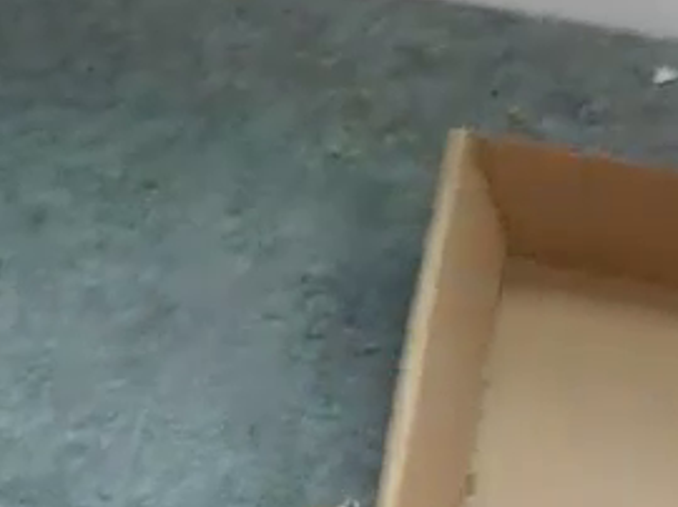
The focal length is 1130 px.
> farther from camera: the surface at (307, 141) or the surface at (267, 407)?
[A] the surface at (307, 141) [B] the surface at (267, 407)
[A]
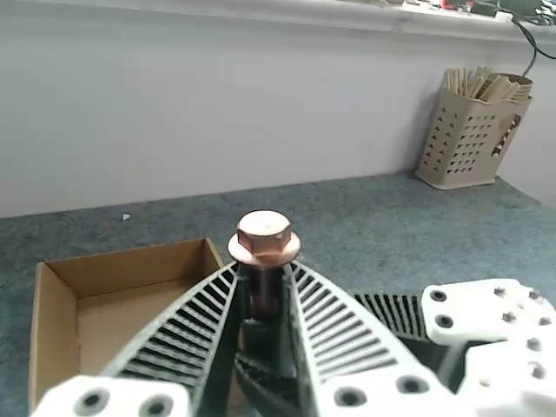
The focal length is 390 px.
> farther from camera: the surface at (322, 298) or the surface at (364, 225)?
[A] the surface at (364, 225) [B] the surface at (322, 298)
[A]
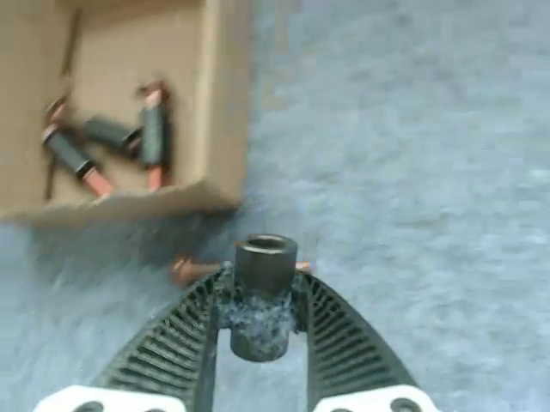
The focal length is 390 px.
> farther from camera: the surface at (388, 308) or the surface at (5, 387)?
[A] the surface at (5, 387) [B] the surface at (388, 308)
[A]
